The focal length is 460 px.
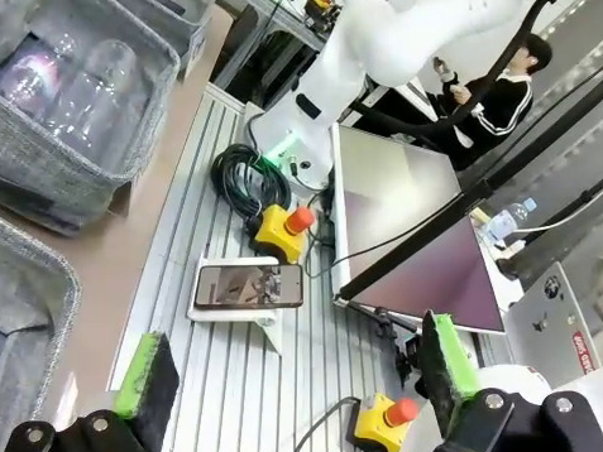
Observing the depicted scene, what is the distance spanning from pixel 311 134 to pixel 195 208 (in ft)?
0.97

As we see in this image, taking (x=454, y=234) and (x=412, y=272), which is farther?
(x=454, y=234)

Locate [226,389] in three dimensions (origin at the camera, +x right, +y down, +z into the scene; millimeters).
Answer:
(-95, 214, 567)

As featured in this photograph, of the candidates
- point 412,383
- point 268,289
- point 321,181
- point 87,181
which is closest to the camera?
point 87,181

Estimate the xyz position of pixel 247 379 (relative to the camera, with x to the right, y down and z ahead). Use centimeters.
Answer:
(-7.2, 20.9, 59.7)

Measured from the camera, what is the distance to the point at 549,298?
2.980 ft

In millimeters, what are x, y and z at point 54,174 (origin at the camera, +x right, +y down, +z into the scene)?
(-197, -40, 328)

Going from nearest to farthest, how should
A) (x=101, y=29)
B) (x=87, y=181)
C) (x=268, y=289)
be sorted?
1. (x=87, y=181)
2. (x=101, y=29)
3. (x=268, y=289)

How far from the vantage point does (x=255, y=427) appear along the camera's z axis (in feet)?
1.83

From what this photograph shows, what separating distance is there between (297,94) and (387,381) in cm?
56.5

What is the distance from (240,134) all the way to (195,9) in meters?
0.28

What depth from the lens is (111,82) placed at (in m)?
0.46

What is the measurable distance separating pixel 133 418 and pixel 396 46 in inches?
28.93

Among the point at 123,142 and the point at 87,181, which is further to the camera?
the point at 123,142

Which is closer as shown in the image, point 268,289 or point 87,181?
point 87,181

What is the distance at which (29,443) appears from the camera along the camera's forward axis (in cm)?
8.3

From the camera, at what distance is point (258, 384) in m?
0.60

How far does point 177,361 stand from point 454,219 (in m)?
0.39

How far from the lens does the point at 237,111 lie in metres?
0.98

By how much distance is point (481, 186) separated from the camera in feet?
1.73

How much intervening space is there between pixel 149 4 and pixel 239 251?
0.41 m

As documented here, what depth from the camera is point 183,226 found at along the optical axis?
685 mm

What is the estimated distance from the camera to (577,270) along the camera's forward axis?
95.44 inches
